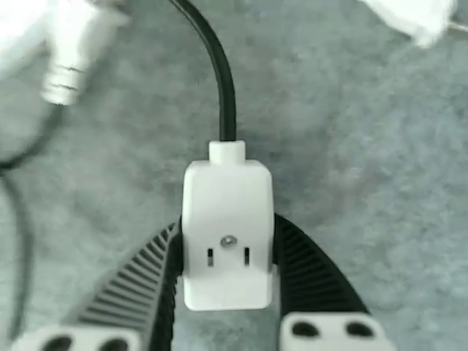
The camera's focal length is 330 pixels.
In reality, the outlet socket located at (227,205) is 31 mm wide.
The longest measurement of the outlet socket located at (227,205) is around 57 mm.
